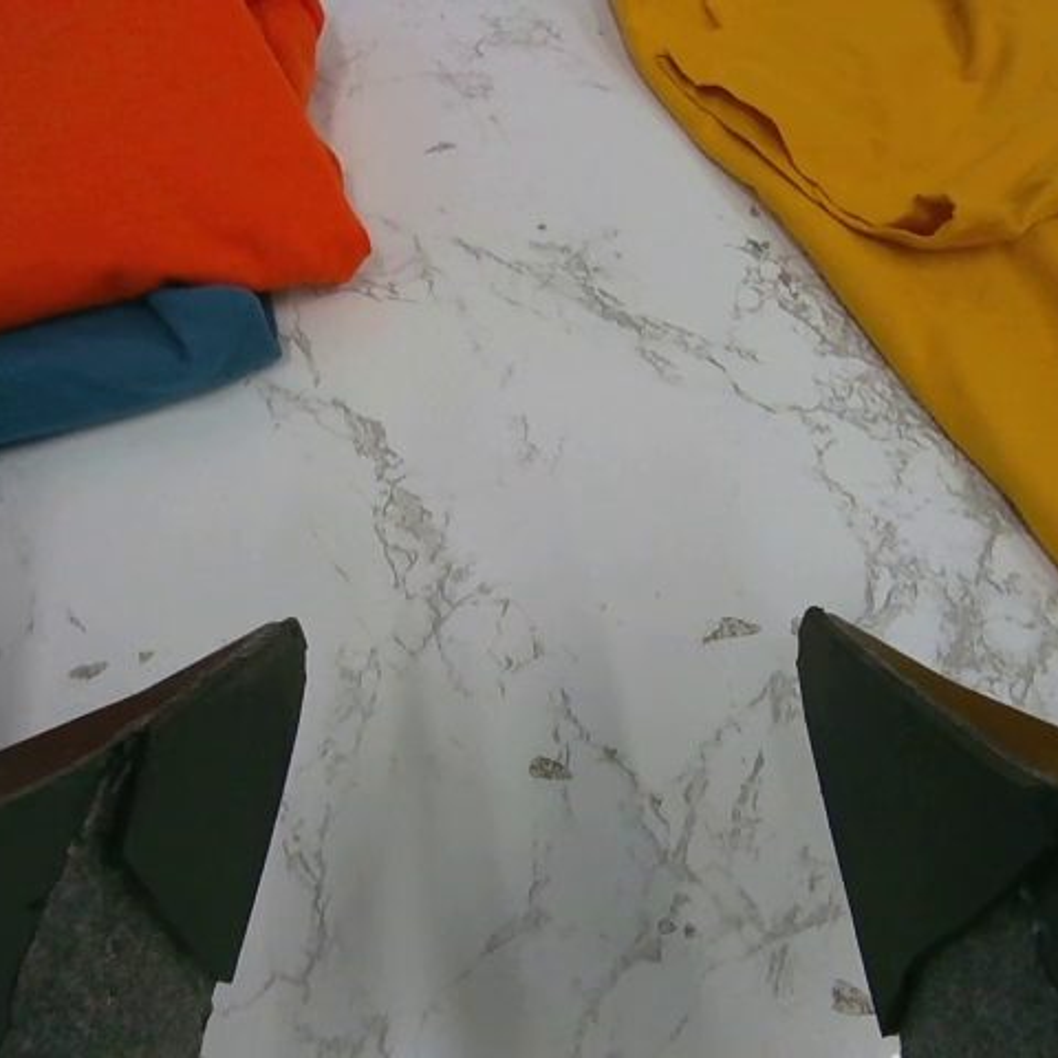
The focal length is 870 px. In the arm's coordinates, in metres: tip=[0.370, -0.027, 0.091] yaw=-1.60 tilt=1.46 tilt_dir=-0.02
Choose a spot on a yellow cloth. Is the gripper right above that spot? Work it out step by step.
Yellow cloth: at (1015, 177)
Where the gripper would land: (559, 781)
Error right in the image ≈ 0.164 m
Error up in the image ≈ 0.208 m
Image right, in the arm's axes = (cos(yaw), sin(yaw)) = (cos(-1.60), sin(-1.60)) = (-0.029, -1.000)
Image up, in the arm's axes = (-sin(yaw), cos(yaw)) = (1.000, -0.029)
Move = error right * image right + error up * image up = 0.164 * (-0.029, -1.000) + 0.208 * (1.000, -0.029) = (0.203, -0.170) m
New position = tip + move = (0.370, -0.027) + (0.203, -0.170) = (0.573, -0.197) m
Length of the move = sqrt(0.203^2 + (-0.170)^2) = 0.265 m
Lined up (within 0.02 m)? 0.265 >= 0.02, so no
